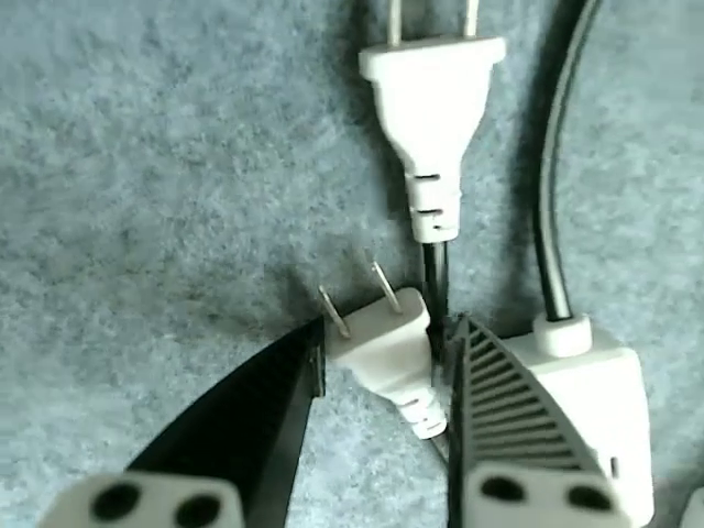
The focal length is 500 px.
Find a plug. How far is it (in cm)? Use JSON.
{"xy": [380, 330], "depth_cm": 11.0}
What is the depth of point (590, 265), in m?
0.11
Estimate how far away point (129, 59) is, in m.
0.09
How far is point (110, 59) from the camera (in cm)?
9.3
